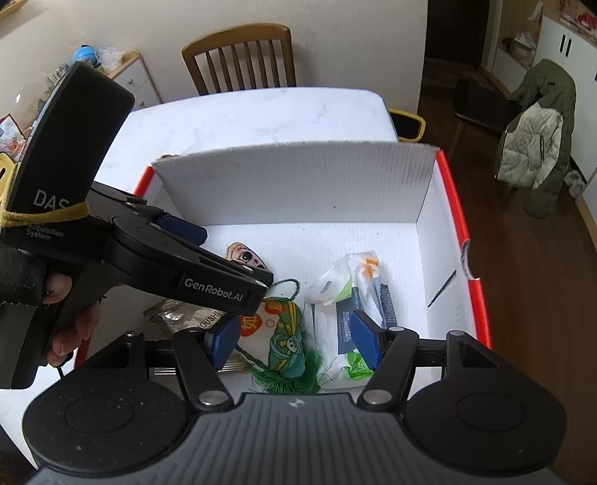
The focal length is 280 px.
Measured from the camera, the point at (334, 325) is 0.223 metres away.
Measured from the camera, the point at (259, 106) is 0.468 metres away.
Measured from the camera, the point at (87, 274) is 0.106 metres away.
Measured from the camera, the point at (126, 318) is 0.212 metres away.
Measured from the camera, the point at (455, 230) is 0.176 metres away.
